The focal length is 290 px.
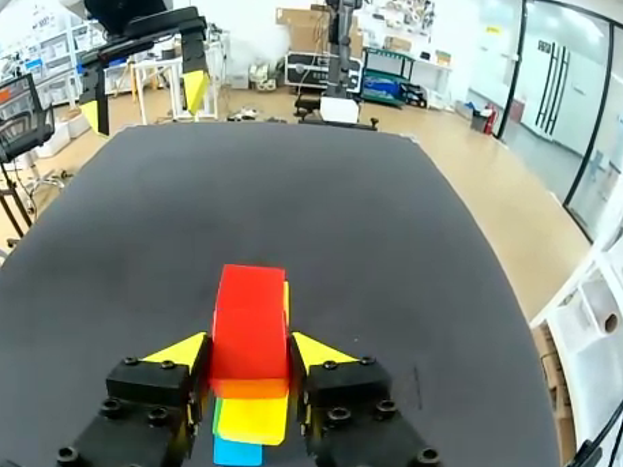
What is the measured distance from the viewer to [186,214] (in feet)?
1.110

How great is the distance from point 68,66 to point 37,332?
194.03 inches

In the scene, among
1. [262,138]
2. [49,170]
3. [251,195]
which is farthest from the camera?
[49,170]

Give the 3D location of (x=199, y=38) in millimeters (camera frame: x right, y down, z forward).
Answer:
(-94, -182, 207)

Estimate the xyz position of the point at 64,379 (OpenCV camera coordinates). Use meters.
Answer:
(-0.206, 0.131, 0.156)

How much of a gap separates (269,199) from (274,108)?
2.892 metres

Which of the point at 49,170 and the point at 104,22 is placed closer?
the point at 104,22

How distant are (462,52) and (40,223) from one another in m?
5.237

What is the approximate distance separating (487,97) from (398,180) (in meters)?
4.664

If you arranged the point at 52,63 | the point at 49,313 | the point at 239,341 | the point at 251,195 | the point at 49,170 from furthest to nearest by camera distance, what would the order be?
the point at 52,63 → the point at 49,170 → the point at 251,195 → the point at 49,313 → the point at 239,341

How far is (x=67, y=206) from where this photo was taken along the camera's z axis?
0.320m

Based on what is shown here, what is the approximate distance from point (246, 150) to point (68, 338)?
0.401m

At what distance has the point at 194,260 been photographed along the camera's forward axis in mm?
286

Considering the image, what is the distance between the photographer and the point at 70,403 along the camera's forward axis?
0.469ft

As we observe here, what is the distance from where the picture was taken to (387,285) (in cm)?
29.6

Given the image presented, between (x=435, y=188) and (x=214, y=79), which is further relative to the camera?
(x=214, y=79)

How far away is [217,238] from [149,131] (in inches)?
15.28

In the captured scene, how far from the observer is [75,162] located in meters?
1.796

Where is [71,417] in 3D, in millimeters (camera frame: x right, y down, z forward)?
(-184, 154, 135)

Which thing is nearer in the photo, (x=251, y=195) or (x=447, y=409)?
(x=447, y=409)

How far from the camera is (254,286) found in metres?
0.131

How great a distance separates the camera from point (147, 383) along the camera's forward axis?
0.197 ft

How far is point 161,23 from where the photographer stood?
0.624 ft
